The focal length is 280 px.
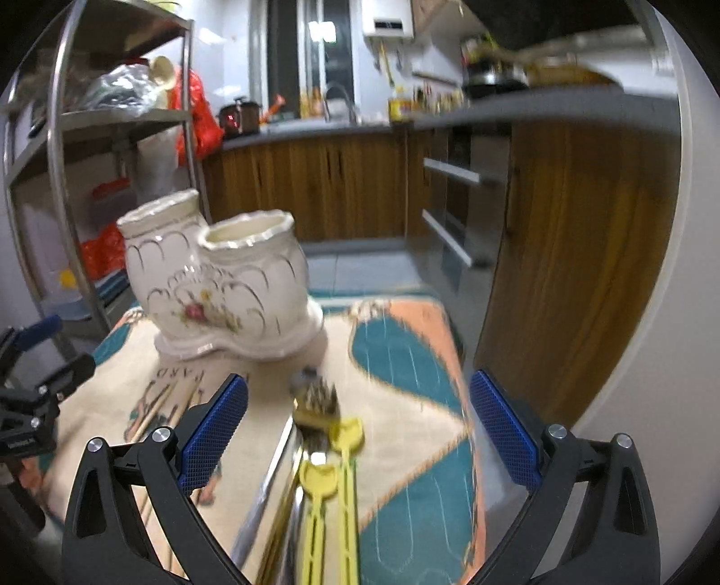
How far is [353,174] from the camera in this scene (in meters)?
1.449

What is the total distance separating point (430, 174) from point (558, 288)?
820 mm

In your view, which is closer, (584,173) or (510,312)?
(584,173)

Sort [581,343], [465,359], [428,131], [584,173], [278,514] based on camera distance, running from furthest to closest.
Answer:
[428,131] > [465,359] > [581,343] > [584,173] > [278,514]

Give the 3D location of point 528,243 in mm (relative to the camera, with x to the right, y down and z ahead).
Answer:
(313, -100, 445)

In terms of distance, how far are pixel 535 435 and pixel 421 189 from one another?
1.264m

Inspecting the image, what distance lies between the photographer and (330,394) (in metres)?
0.192

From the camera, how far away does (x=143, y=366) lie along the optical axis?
0.732 feet

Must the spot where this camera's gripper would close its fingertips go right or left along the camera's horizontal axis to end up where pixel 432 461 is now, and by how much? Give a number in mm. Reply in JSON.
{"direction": "right", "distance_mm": 45}

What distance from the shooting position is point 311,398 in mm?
179

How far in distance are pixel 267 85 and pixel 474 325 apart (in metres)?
2.240

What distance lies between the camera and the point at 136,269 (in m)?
0.170

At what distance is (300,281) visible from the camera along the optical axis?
8.52 inches

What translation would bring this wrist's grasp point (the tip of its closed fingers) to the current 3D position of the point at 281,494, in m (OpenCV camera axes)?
(-0.050, 0.086, 0.005)

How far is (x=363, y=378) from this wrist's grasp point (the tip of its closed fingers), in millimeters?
96

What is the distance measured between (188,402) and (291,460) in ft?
0.361

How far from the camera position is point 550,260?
1.253ft

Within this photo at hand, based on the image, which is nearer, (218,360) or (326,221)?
(218,360)

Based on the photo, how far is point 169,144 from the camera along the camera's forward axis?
69.8cm

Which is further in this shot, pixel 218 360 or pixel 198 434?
pixel 218 360

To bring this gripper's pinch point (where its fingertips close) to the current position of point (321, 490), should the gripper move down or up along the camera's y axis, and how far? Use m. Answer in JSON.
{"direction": "down", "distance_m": 0.079}

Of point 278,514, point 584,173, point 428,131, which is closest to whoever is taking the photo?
point 278,514

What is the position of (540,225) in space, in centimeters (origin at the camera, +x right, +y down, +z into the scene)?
(31.3, -12.4, 39.8)

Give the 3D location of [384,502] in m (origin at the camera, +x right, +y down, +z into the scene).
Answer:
(0.014, 0.121, 0.130)

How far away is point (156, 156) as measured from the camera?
70.3 cm

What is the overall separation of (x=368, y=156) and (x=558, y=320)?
134.5 cm

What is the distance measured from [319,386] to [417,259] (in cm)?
130.9
